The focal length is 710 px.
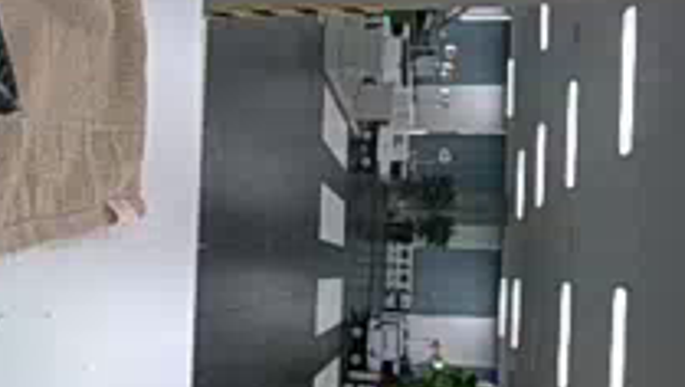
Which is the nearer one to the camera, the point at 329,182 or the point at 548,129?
the point at 329,182

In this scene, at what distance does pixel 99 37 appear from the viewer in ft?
1.512

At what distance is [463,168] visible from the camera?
10192mm

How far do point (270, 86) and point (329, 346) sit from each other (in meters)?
3.682

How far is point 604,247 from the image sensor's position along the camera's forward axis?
7001 millimetres

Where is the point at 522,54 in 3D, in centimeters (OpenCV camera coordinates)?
(237.1, -182.8, 990.3)

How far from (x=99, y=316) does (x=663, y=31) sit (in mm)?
5898

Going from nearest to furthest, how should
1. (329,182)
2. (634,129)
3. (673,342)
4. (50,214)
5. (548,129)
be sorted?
(50,214)
(673,342)
(634,129)
(329,182)
(548,129)

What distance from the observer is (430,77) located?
1041.6cm

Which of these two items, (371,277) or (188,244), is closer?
(188,244)

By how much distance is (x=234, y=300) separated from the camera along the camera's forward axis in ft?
12.803

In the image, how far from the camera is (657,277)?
17.643ft

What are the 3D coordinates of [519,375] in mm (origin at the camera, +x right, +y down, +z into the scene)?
(2262, 2357, 9172)

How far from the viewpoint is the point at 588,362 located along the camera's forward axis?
7381 millimetres

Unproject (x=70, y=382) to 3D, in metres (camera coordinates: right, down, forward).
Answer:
(-0.179, 0.124, 0.446)

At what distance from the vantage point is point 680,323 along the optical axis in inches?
190.57

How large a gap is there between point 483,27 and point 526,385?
4.898 meters

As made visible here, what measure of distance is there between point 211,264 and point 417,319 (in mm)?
6966

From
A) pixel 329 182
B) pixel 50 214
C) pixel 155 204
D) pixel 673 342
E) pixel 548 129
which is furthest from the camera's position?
pixel 548 129

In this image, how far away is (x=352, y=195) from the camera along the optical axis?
9282mm

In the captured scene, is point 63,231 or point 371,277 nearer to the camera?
point 63,231

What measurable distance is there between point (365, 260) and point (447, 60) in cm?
303.7

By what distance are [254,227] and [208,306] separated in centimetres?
96.3
